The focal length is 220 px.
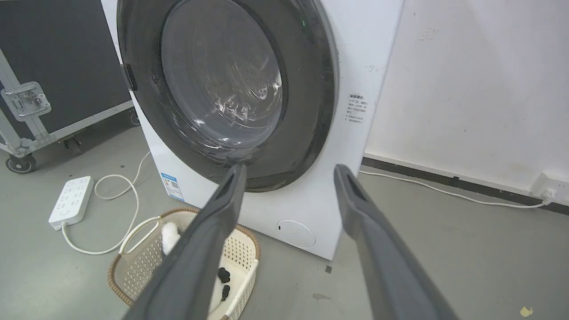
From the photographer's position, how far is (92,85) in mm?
990

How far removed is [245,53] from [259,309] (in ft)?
1.925

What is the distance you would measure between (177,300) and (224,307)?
1.837 feet

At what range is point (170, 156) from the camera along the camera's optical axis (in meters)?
0.644

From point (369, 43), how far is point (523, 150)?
0.848 metres

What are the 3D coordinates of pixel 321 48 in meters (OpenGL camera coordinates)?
(0.053, 0.149, -0.297)

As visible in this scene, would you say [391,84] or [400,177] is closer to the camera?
[391,84]

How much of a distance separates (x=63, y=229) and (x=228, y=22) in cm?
84.3

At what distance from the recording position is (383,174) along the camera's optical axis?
3.093 feet

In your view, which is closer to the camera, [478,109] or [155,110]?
[155,110]

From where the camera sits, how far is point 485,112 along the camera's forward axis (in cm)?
71.0

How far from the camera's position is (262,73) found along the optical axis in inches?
16.73

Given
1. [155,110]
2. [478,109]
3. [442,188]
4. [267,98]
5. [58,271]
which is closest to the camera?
[267,98]

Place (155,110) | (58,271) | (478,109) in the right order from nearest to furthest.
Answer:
1. (155,110)
2. (58,271)
3. (478,109)

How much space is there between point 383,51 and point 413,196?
2.404ft

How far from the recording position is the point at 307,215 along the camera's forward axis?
0.533 m

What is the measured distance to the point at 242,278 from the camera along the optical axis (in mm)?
549

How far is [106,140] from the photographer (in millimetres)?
1173

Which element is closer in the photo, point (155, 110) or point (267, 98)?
point (267, 98)

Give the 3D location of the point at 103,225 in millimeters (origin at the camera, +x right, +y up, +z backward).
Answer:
(-604, -231, -716)

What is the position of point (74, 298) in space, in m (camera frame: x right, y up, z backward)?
(-0.536, -0.366, -0.527)

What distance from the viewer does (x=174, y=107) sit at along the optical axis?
528 mm

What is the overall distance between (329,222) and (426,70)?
0.616 metres
